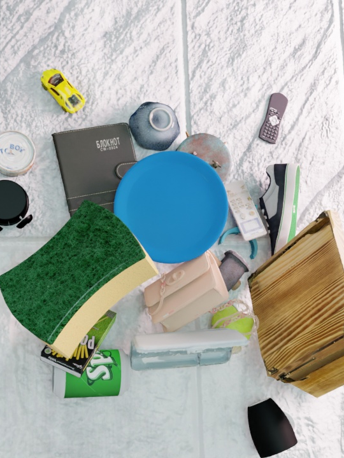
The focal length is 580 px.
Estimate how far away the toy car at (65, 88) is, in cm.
119.5
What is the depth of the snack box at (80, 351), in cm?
108.9
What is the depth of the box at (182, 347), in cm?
110.2
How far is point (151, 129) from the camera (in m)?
1.20
